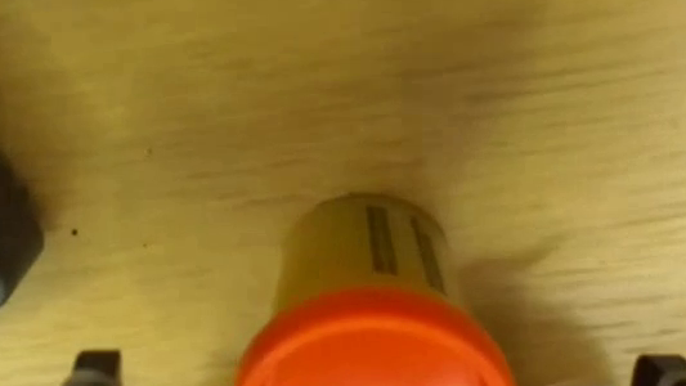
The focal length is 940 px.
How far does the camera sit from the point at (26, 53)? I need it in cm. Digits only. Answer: 19.8
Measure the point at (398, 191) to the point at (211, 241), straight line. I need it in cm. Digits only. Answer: 4.4
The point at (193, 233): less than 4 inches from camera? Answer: No
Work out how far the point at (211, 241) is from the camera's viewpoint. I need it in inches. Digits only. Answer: 8.6
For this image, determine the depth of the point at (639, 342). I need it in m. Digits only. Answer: 0.232
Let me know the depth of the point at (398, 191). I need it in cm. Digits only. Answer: 21.3
